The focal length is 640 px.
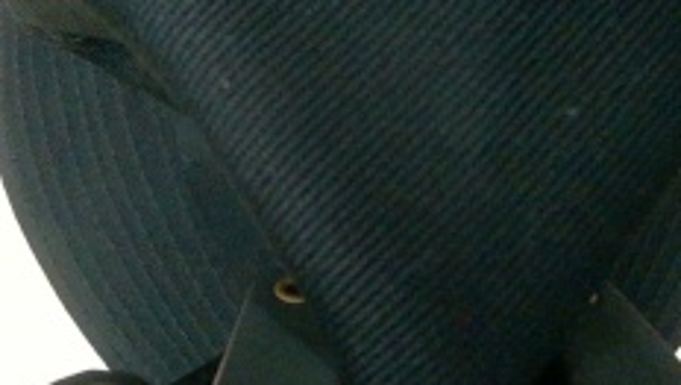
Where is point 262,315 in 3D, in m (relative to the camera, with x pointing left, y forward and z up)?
(0.010, 0.079, -0.015)

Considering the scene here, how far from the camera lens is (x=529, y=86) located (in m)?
0.06

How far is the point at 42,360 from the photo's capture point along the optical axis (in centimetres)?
31.7

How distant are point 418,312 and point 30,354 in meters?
0.31

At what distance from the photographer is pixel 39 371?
316mm

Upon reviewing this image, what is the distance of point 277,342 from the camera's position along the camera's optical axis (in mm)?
74

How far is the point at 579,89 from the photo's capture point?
6.2 cm

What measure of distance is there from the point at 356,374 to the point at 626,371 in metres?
0.03

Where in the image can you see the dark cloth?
[476, 104]

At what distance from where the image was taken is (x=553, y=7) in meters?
0.06

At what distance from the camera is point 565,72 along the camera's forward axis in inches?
2.42

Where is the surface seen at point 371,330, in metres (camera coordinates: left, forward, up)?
(-0.003, 0.066, -0.014)

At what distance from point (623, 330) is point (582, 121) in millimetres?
28

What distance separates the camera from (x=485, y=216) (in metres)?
0.06
